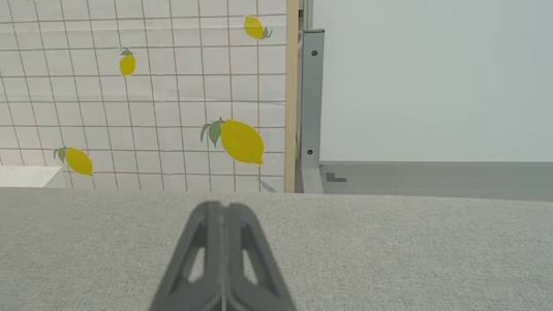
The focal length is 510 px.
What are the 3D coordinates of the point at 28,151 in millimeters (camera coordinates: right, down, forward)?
(-497, -9, 977)

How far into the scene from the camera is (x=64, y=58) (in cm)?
89.3

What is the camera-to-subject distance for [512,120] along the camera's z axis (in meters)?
1.07

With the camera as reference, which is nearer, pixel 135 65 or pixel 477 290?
pixel 477 290

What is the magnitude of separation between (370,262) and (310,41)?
2.223 feet

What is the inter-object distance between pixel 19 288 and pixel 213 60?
2.046 ft

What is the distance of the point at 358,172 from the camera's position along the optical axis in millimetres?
1140

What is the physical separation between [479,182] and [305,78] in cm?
44.3

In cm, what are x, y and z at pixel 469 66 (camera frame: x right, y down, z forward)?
(36.3, -16.8, 103.3)

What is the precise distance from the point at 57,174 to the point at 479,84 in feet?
2.76

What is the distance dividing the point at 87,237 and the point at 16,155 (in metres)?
0.71

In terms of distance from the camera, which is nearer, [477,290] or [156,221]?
[477,290]

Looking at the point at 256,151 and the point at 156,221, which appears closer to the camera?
the point at 156,221

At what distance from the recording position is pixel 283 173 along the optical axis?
96.8 cm

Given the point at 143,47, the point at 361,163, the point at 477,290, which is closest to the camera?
the point at 477,290

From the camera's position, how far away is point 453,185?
1.14m

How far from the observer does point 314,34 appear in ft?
3.20

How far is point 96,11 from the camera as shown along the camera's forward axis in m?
0.86

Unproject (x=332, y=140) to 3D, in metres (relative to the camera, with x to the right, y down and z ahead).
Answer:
(0.116, -0.032, 1.107)

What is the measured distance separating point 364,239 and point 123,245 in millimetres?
179

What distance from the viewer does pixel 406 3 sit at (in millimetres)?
985

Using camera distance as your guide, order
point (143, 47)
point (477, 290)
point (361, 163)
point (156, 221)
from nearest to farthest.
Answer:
point (477, 290)
point (156, 221)
point (143, 47)
point (361, 163)

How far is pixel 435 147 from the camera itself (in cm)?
110.6
